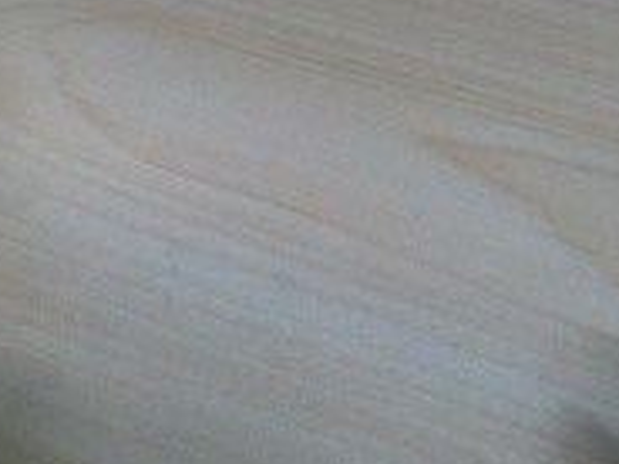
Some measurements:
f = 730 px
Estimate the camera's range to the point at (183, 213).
114 mm

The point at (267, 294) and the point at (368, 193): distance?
25 mm

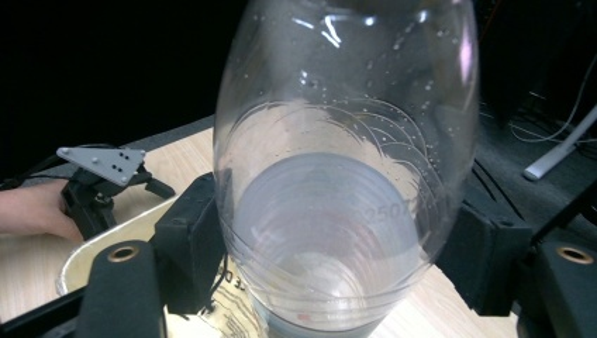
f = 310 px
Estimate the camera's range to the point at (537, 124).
1768 mm

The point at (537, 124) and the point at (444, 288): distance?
1869 mm

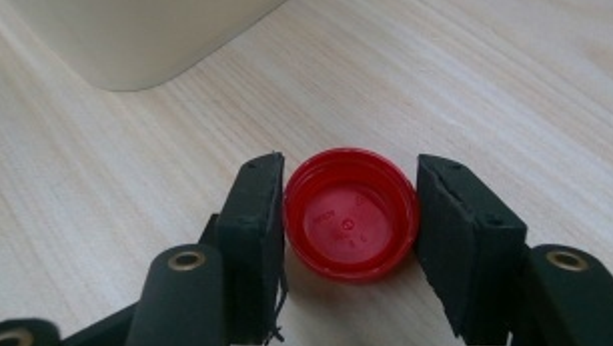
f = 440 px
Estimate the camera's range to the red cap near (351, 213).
94 mm

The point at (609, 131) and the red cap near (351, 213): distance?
85 mm

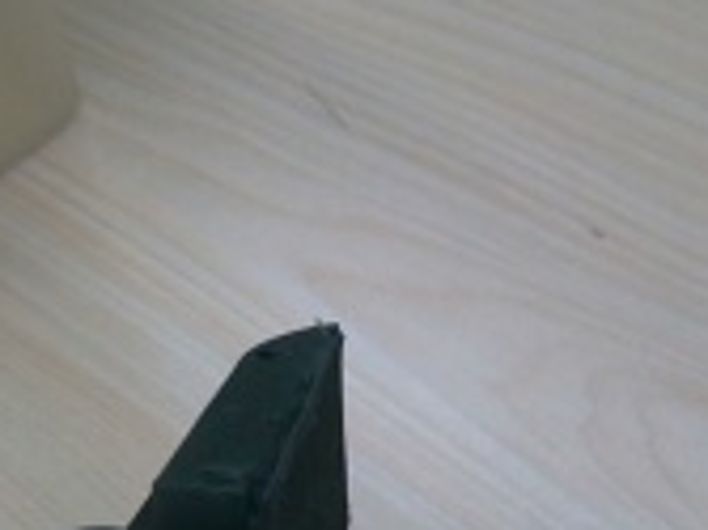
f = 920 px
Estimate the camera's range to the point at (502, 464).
194 mm

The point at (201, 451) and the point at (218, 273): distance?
163 mm

